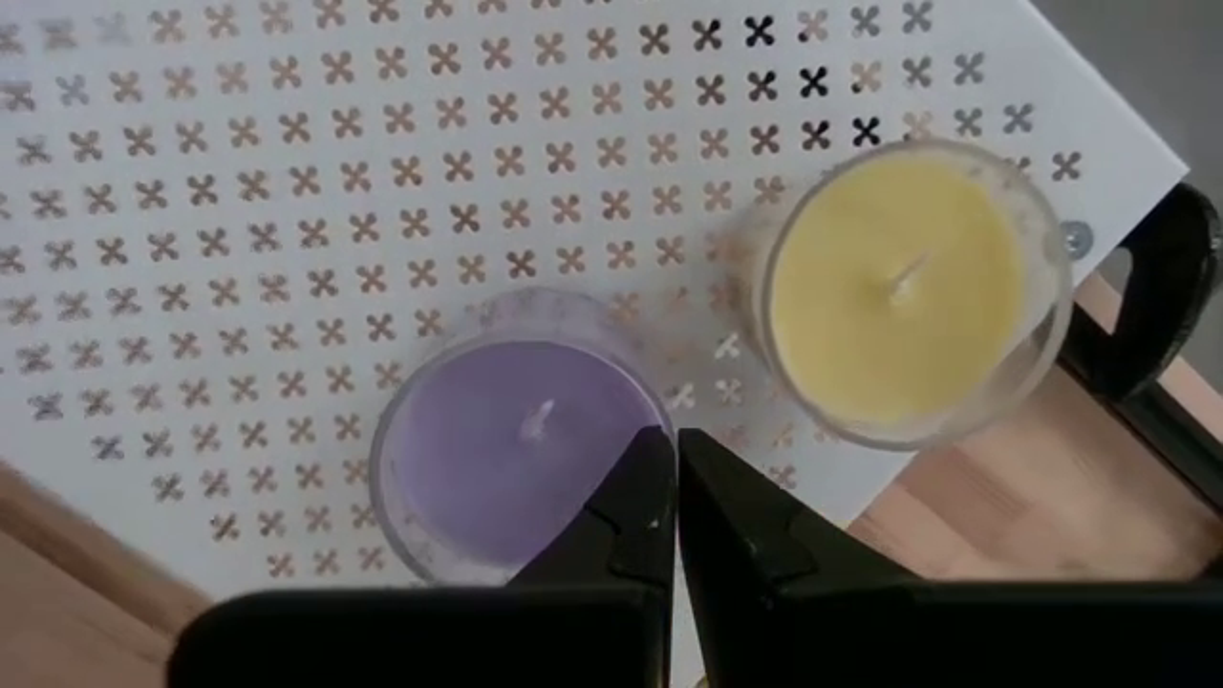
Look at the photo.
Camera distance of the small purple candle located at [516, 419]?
113 millimeters
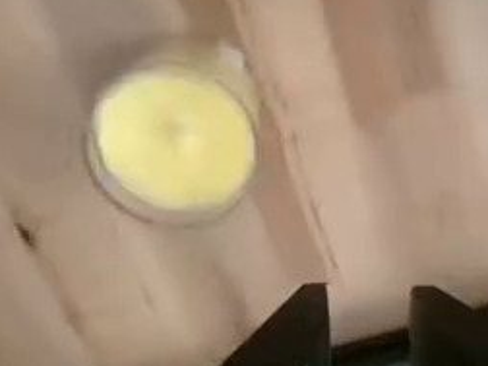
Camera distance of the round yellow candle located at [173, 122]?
191 millimeters
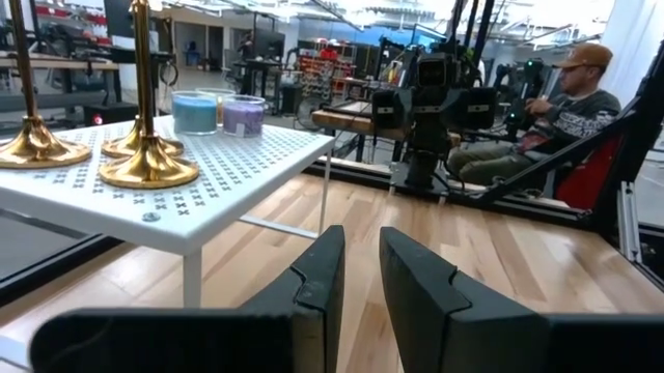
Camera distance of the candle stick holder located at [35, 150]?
248 millimeters
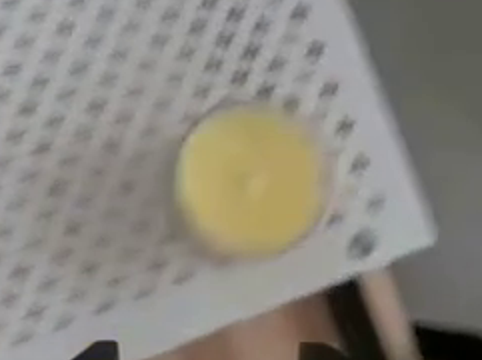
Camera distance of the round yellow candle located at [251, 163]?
205 millimeters
